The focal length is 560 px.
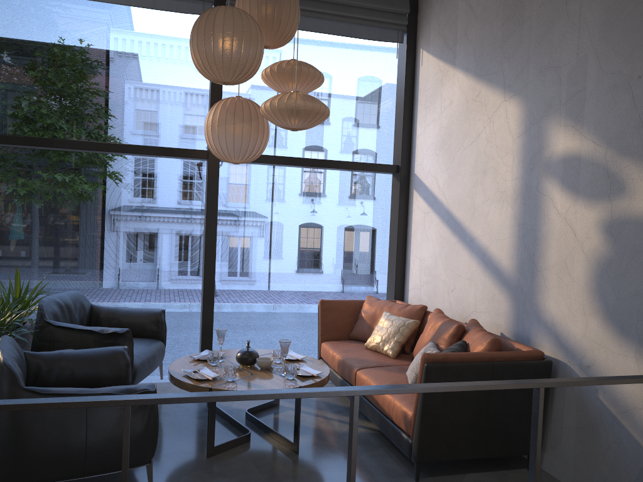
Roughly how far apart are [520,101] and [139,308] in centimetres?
336

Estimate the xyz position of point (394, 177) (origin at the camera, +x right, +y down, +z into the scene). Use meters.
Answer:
(0.72, -0.62, 5.48)

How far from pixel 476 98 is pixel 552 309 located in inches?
70.0

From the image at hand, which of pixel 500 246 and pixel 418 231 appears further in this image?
pixel 418 231

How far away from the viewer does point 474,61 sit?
4.31 meters

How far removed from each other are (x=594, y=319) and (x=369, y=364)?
1682 millimetres

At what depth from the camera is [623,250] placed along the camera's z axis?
2.85 meters

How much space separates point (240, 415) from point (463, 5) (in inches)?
144

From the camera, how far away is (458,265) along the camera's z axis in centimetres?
444

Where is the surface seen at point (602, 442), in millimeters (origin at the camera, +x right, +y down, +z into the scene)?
(1484, 1066, 2941)

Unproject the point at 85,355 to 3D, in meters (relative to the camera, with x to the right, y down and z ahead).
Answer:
(-1.45, 0.70, 3.42)

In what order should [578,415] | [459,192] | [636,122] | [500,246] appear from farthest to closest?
[459,192], [500,246], [578,415], [636,122]

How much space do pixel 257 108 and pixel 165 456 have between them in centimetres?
236

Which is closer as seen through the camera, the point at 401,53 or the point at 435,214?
the point at 435,214

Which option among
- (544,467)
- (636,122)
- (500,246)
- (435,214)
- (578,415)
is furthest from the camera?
(435,214)

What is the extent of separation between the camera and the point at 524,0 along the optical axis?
3726 millimetres

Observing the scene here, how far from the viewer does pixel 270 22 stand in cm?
379

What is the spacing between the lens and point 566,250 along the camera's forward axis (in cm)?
326

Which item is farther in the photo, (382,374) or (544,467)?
(382,374)

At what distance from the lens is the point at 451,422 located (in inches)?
123

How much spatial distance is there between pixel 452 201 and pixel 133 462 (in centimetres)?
304

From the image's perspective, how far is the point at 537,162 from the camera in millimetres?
3533

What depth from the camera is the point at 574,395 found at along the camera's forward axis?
10.3 feet
